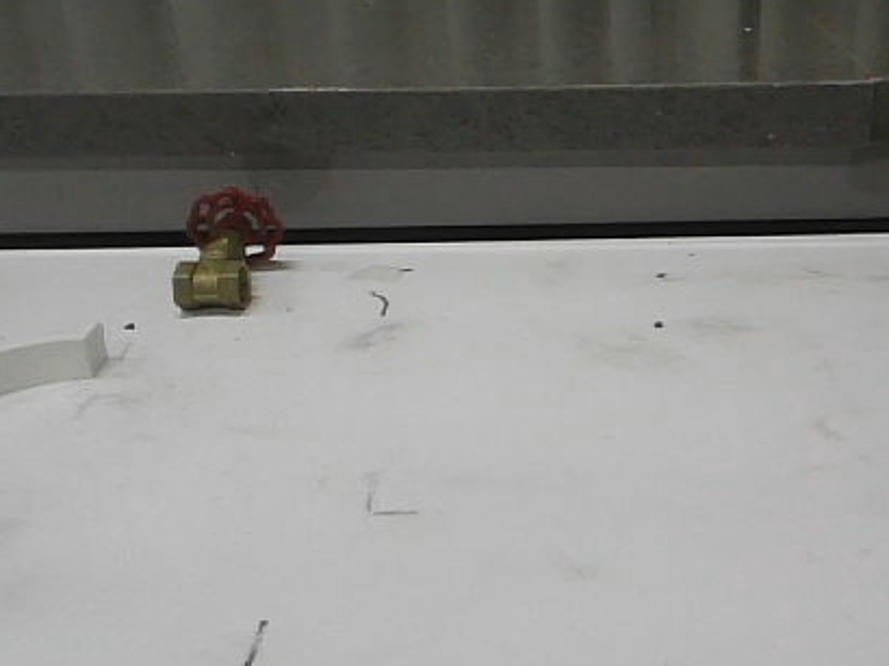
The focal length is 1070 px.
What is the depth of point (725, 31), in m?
1.25
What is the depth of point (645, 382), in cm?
49.7
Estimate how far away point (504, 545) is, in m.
0.39
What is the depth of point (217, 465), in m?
0.44
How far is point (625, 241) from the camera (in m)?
0.66
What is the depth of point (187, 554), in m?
0.38
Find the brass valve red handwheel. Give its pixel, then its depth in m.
(237, 228), 0.600 m
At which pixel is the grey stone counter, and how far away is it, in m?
(46, 55), 1.326 m
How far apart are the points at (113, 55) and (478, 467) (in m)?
1.05
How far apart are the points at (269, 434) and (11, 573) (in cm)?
11.2
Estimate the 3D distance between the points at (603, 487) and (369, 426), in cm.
11.2
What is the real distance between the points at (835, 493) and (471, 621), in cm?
15.0
